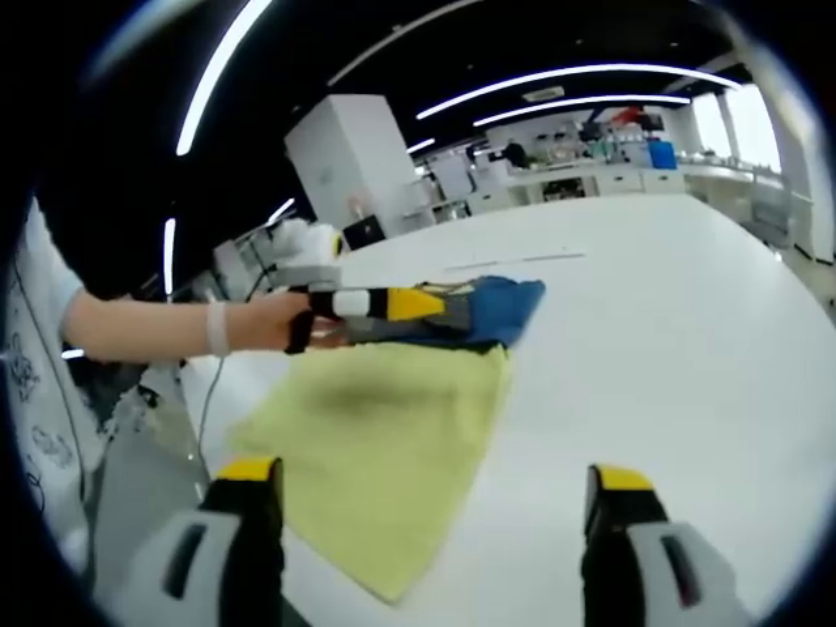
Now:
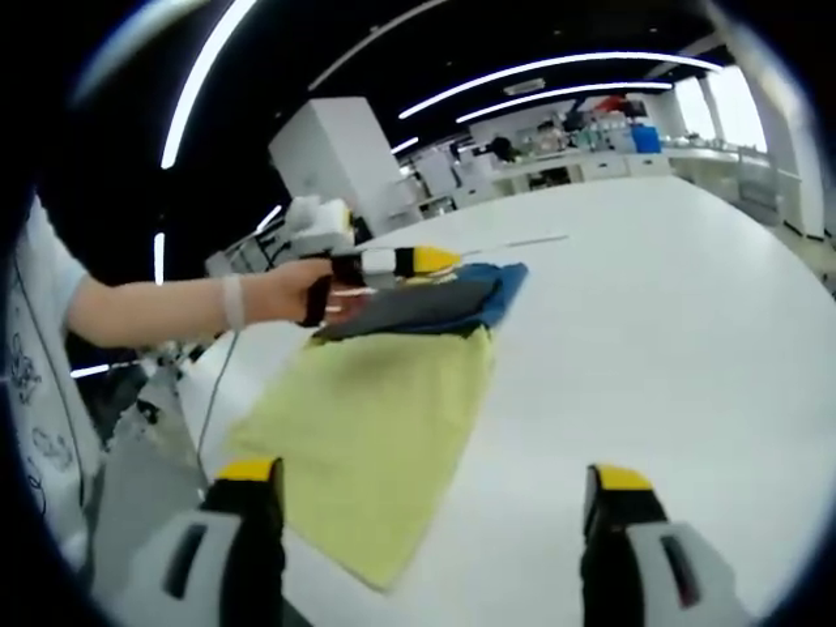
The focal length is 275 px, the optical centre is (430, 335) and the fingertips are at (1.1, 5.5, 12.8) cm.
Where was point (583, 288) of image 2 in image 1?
[599, 310]
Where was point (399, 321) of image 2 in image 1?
[408, 335]
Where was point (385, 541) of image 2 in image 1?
[395, 554]
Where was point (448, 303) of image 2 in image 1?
[463, 317]
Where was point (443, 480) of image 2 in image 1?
[457, 496]
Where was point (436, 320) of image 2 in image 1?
[449, 336]
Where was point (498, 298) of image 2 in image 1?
[515, 316]
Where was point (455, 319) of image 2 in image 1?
[468, 336]
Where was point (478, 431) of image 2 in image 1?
[493, 450]
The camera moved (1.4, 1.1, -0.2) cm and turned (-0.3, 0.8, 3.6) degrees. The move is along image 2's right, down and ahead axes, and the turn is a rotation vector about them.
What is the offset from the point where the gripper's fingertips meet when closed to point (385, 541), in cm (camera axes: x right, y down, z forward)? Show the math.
Match in image 1: (395, 554)
Lens distortion: too large to triangulate
Estimated depth ≈ 14.2 cm
Right of the camera ≈ -2.9 cm
Down from the camera ≈ 13.5 cm
Offset = (right, down, depth) − fingertips = (-2.9, 13.5, 14.2) − (1.1, 5.5, 12.8) = (-4.0, 8.0, 1.4) cm
Would closing now pinch that exact spot? no
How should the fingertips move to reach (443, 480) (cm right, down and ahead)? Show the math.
Match in image 1: (457, 496)
Lens distortion: too large to triangulate
Estimated depth ≈ 16.9 cm
Right of the camera ≈ 0.9 cm
Down from the camera ≈ 9.8 cm
Offset = (right, down, depth) − fingertips = (0.9, 9.8, 16.9) − (1.1, 5.5, 12.8) = (-0.2, 4.3, 4.1) cm
Would closing now pinch that exact spot? no
